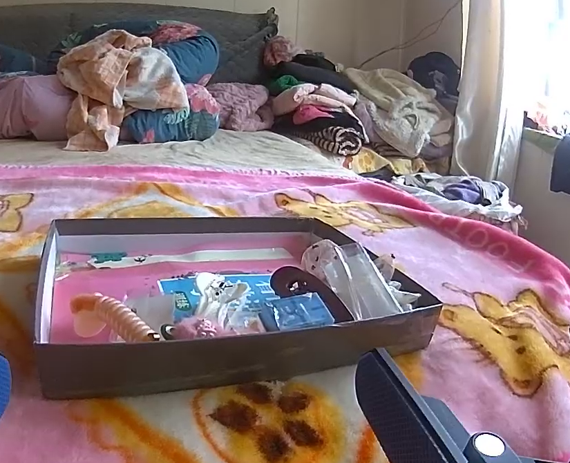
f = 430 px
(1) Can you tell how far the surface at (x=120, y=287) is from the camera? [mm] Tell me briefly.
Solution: About 348 millimetres.
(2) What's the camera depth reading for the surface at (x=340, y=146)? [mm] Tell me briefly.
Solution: Looks like 1753 millimetres.
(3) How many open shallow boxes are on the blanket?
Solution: There is one open shallow box on the blanket.
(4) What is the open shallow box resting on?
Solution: The open shallow box is resting on a pink blanket spread over the bed.
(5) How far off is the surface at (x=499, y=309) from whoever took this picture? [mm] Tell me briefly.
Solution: Maybe 430 millimetres.
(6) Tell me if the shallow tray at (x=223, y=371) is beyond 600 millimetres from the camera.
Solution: nope
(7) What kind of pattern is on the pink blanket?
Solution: The pink blanket has yellow and orange cartoon animal figures on it.
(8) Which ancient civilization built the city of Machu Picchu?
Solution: The Inca
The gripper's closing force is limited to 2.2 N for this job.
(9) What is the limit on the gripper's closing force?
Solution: The gripper's closing force is limited to 2.2 N.
